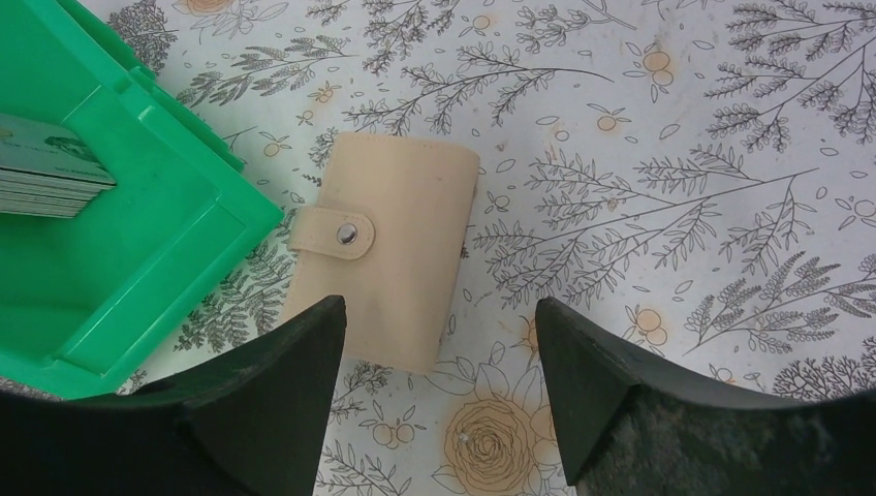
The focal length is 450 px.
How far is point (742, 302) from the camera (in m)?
0.193
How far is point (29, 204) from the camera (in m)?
0.224
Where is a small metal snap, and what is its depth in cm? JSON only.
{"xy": [348, 235], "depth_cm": 20.3}
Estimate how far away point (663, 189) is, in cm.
21.0
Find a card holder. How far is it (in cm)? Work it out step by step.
Position in the image: (387, 248)
Edge pixels: (351, 356), (399, 138)
Size in pixels = √((399 − 351)² + (356 − 138)²) = 223 px
Physical size ≈ 10.3 cm
Distance = focal length × physical size / size in pixels = 450 × 10.3 / 223 = 20.8 cm
